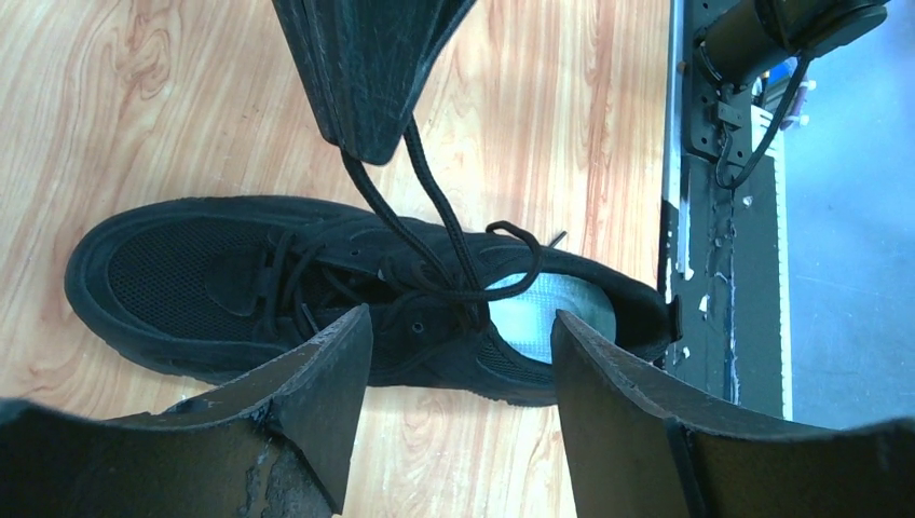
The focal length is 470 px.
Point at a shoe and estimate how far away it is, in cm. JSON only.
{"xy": [210, 280], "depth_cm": 19.1}
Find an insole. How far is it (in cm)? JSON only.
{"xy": [522, 315], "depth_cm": 25.6}
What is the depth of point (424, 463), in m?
0.28
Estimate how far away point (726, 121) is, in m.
0.40
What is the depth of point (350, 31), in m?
0.08
